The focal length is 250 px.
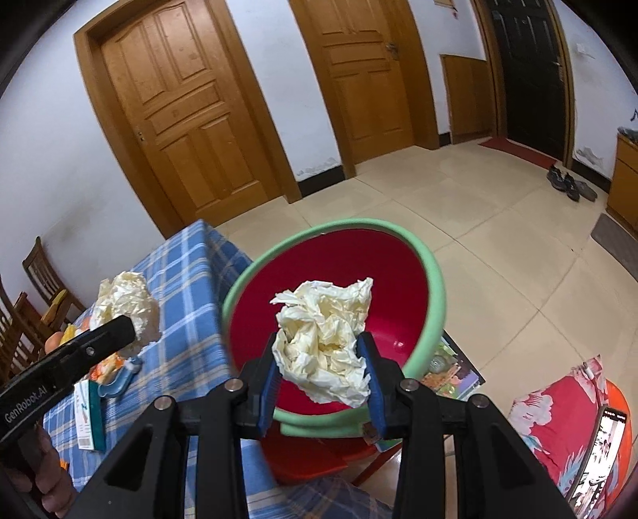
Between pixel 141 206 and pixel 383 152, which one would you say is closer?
pixel 141 206

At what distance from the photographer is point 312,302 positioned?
0.105m

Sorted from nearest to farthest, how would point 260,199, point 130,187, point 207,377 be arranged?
point 207,377 < point 130,187 < point 260,199

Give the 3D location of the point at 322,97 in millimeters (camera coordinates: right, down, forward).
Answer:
(17, -1152, 1255)

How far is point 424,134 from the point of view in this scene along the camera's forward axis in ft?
5.695

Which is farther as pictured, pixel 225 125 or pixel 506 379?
pixel 225 125

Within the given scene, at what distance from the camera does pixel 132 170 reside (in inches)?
42.07

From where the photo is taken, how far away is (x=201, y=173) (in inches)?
58.05

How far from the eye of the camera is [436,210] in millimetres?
1161

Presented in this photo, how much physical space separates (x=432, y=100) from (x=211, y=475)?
2262 mm

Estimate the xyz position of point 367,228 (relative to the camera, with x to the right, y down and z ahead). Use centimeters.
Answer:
(5.8, -5.9, 28.8)

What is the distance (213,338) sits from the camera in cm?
21.5

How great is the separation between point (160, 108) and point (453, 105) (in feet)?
7.656

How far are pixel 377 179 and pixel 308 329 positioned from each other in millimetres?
1671

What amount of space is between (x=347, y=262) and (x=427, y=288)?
0.510 feet

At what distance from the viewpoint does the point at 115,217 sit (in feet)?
3.820

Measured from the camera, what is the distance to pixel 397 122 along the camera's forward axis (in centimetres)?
173.2
